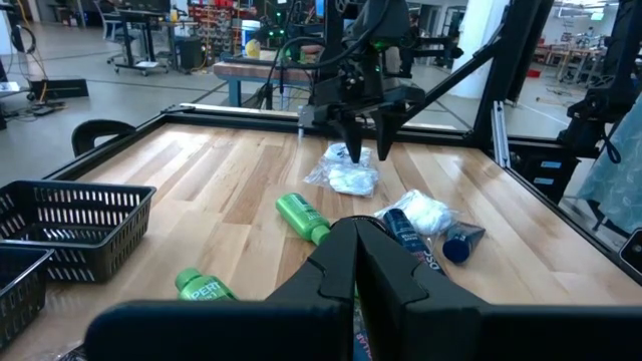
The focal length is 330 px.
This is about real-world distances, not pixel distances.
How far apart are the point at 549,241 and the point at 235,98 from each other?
1605 millimetres

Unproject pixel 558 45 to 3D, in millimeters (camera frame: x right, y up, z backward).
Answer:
(2620, 1538, -3585)

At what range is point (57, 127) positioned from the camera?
113.68 inches

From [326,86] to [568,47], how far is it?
429.8cm

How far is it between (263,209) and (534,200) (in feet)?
1.450

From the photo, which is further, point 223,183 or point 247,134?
point 247,134

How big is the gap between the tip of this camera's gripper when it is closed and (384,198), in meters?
0.402

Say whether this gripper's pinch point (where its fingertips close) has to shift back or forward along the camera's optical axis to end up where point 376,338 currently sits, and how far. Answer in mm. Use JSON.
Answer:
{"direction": "back", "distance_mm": 34}

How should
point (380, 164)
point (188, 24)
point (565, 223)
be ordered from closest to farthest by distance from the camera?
point (565, 223)
point (380, 164)
point (188, 24)

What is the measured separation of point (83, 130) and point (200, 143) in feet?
0.637

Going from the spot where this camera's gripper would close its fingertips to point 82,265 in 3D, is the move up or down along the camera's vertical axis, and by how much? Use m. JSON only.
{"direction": "down", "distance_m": 0.053}

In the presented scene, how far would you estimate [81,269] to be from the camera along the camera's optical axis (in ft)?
0.938

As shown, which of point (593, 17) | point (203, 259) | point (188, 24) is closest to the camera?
point (203, 259)

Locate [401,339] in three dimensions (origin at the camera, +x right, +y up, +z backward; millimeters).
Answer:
(15, -29, -60)

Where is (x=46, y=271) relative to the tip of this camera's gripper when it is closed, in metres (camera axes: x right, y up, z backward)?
(-0.238, -0.053, -0.155)

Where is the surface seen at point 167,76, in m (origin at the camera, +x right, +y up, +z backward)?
(-2.128, 1.456, -4.404)

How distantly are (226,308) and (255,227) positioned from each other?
1.253 ft

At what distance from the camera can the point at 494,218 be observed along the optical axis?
47.4 cm

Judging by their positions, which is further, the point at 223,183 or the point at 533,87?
the point at 533,87

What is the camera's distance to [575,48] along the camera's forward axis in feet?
11.478

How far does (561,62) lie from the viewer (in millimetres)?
3607

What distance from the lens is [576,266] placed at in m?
0.386

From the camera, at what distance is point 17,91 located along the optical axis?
3.237 meters

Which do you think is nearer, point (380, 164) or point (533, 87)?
point (380, 164)

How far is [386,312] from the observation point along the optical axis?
6.9 cm

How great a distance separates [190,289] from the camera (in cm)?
27.8

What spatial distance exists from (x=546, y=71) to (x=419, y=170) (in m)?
4.109
